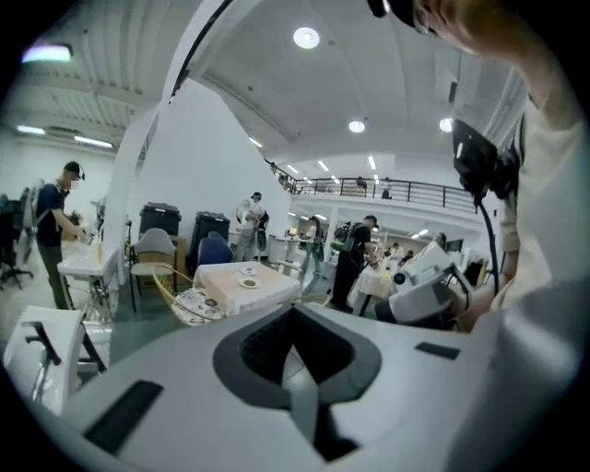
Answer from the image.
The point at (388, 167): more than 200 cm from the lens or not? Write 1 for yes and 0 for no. 1
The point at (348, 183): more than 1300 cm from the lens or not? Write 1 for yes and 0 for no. 0
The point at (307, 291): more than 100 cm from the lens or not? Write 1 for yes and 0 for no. 1
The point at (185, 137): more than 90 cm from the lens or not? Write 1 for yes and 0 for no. 1
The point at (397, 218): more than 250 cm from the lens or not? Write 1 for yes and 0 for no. 1
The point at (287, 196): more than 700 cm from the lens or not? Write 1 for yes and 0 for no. 0
